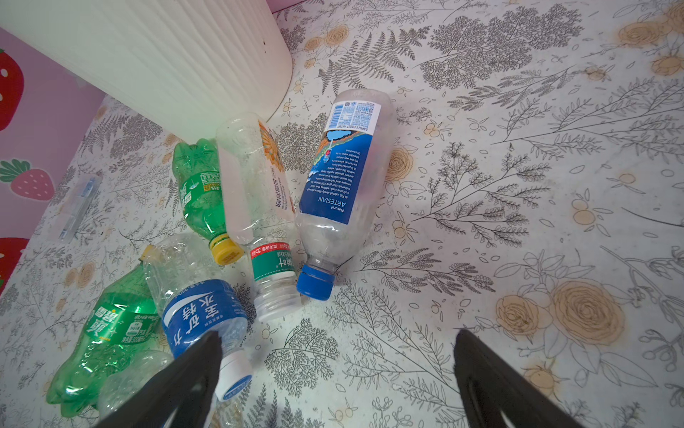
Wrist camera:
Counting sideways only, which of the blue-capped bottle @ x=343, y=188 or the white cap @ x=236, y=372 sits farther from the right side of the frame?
the white cap
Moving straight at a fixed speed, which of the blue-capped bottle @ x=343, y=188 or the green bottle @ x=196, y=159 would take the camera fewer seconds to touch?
the blue-capped bottle
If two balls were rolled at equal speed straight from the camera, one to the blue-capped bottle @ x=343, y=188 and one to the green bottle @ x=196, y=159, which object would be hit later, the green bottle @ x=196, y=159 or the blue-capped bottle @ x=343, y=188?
the green bottle
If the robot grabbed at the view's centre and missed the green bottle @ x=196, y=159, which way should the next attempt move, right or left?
left
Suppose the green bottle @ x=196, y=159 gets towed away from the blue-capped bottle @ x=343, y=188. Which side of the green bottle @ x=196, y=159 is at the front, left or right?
left
